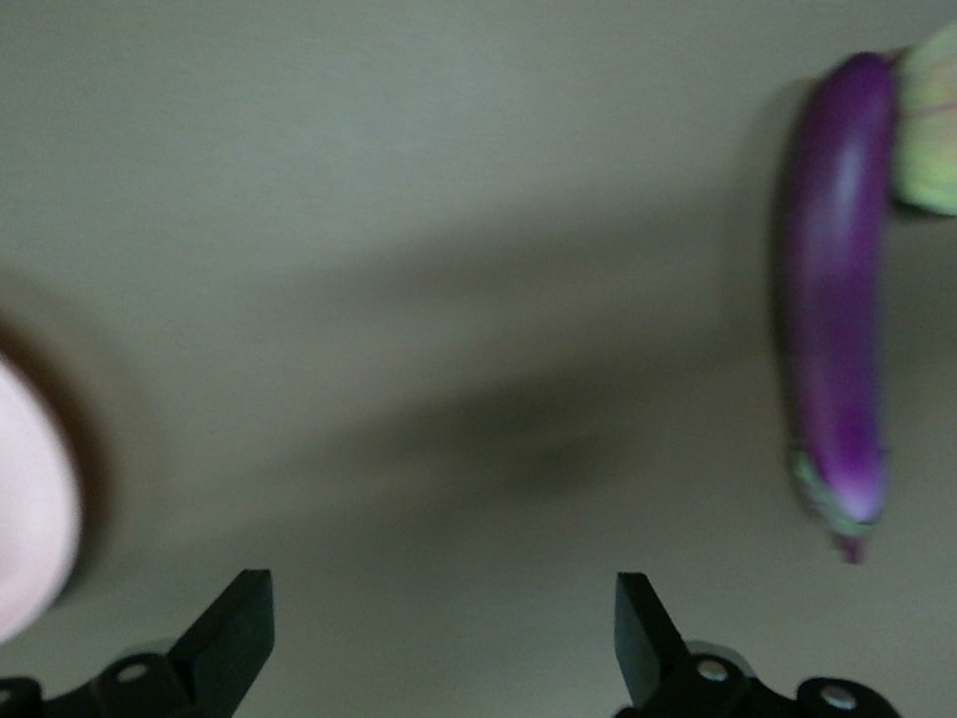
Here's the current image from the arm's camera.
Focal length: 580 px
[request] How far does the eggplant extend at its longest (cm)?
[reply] 22 cm
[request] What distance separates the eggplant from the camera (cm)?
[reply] 25 cm
